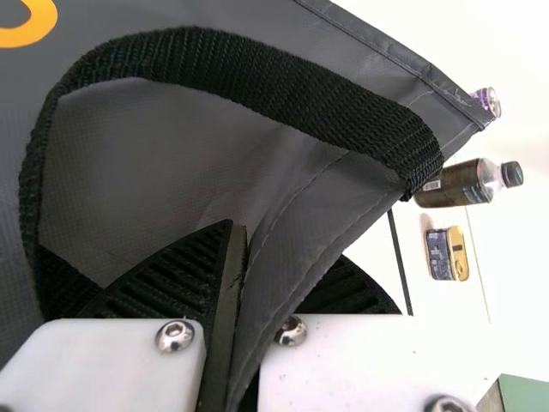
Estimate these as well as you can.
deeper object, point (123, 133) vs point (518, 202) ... point (518, 202)
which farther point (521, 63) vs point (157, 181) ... point (521, 63)
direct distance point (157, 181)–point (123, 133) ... 3.1 cm
